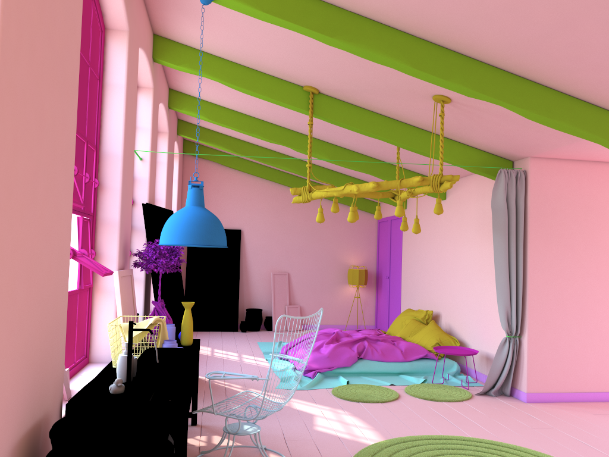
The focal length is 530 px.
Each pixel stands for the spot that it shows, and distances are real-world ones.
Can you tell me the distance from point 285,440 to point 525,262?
3.61 metres

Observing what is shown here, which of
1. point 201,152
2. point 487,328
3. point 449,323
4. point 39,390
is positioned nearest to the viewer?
point 39,390

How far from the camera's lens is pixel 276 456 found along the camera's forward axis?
14.2ft

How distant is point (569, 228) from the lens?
6.42 metres

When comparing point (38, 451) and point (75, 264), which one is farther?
point (75, 264)

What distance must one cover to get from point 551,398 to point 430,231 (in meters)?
3.63

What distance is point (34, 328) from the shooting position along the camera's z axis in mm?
2404

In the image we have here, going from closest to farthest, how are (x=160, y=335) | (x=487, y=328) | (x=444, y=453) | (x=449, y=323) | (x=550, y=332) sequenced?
(x=160, y=335), (x=444, y=453), (x=550, y=332), (x=487, y=328), (x=449, y=323)

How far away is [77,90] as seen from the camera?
295 cm

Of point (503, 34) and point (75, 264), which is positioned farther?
point (75, 264)

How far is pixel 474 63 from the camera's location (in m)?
4.45

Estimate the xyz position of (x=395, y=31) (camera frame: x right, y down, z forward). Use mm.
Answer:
(748, -1671, 4349)

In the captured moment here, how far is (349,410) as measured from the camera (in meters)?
5.68

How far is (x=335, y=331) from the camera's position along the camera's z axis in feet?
27.9

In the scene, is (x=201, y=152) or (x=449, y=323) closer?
(x=449, y=323)

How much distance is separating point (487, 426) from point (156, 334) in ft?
11.1

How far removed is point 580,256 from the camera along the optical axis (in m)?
6.43

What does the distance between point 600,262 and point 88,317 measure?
5.82m

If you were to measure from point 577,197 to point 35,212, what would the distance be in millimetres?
6134

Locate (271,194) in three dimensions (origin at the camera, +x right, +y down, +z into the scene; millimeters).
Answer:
(-745, -896, 11904)

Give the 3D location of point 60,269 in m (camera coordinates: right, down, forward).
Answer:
(-1.28, 0.19, 2.77)

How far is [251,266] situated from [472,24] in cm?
850

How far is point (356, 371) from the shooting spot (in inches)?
289
